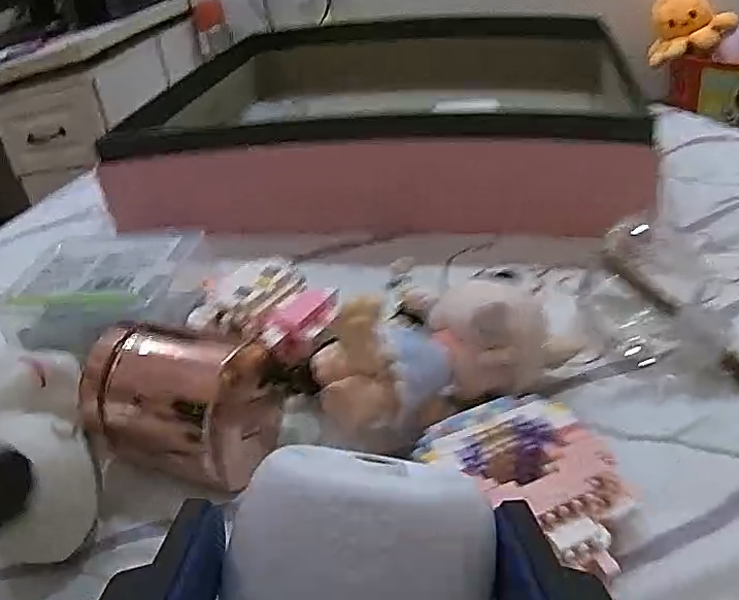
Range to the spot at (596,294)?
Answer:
The camera's distance to the spot at (596,294) comes out to 21.8 centimeters.
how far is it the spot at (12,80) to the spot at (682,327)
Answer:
The spot at (12,80) and the spot at (682,327) sit about 131.0 centimeters from each other.
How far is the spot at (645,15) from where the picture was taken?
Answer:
The picture puts the spot at (645,15) at a depth of 120.3 centimeters.
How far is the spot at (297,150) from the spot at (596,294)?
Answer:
The distance of the spot at (297,150) from the spot at (596,294) is about 14.3 centimeters.
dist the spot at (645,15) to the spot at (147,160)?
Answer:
The Euclidean distance from the spot at (645,15) to the spot at (147,160) measures 128.0 centimeters.
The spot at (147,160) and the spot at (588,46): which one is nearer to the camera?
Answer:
In the comparison between the spot at (147,160) and the spot at (588,46), the closer to the camera is the spot at (147,160).
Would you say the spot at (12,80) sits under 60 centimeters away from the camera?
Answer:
nope
